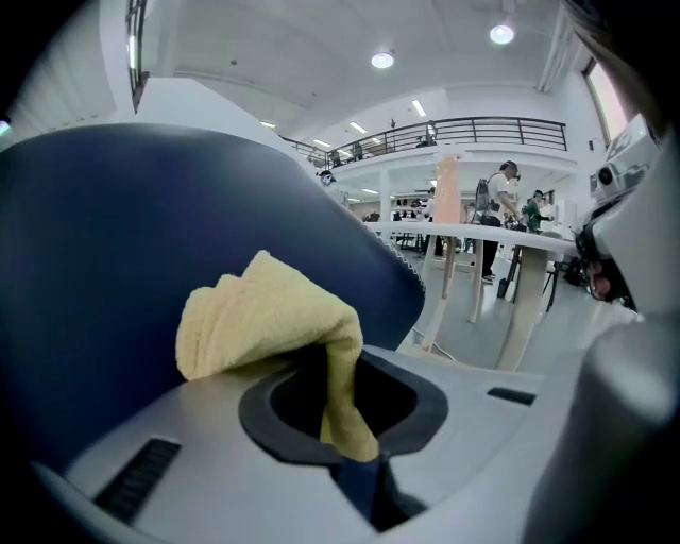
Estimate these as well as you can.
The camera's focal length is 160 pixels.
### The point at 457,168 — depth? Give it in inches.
9.7 in

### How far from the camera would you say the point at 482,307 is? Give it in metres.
1.252 m

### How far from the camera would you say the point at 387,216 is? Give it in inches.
200.4 in

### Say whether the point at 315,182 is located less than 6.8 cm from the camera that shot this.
no

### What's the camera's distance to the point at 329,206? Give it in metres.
0.155 m

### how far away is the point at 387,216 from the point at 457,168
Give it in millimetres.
5278 mm

